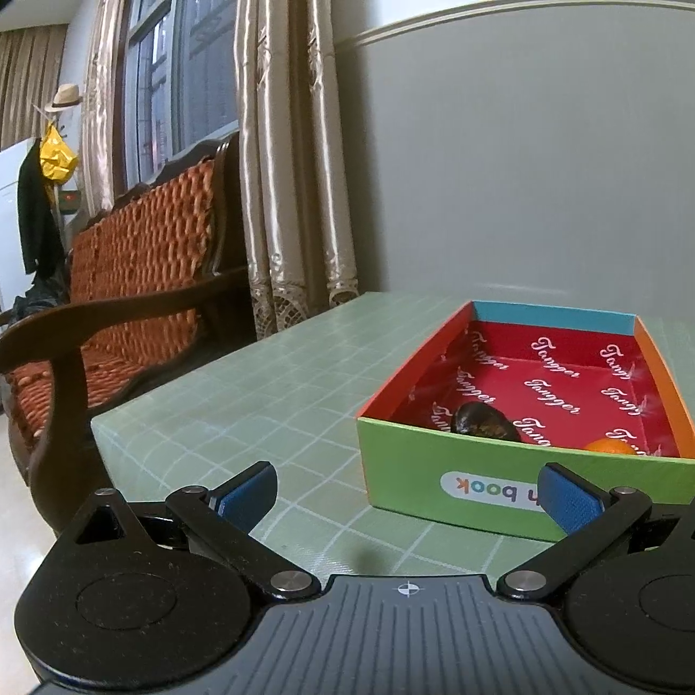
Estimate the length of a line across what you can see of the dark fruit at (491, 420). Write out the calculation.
Actual size ≈ 3.8 cm
Endpoints: (453, 415), (513, 424)
Size in pixels = sqrt((513 - 453)^2 + (424 - 415)^2) = 61 px
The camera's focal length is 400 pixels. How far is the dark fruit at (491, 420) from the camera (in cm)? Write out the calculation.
Distance = focal length * actual size / size in pixels = 400 * 3.8 / 61 = 24.9 cm
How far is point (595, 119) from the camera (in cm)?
47.9
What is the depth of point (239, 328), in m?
0.790
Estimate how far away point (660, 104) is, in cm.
41.4
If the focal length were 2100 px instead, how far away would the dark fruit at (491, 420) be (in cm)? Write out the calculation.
Distance = focal length * actual size / size in pixels = 2100 * 3.8 / 61 = 130.8 cm
